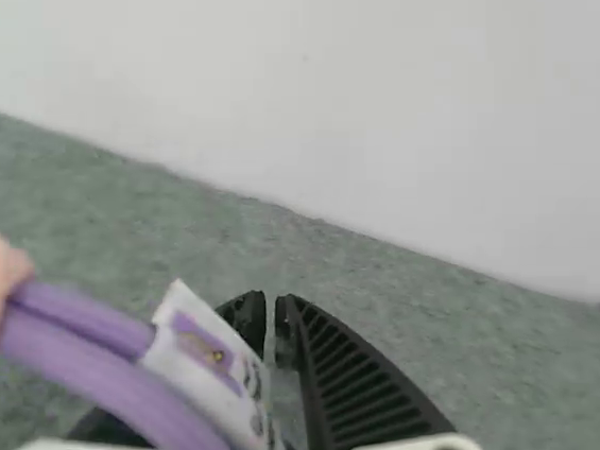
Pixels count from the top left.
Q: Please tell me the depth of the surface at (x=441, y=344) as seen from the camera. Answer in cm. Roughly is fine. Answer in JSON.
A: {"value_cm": 38}
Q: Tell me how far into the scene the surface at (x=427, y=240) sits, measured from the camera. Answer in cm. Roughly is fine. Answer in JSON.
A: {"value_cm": 45}
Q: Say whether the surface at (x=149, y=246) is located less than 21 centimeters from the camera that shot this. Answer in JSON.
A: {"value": false}
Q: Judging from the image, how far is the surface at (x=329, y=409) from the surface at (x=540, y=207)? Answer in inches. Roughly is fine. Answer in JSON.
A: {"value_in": 16}
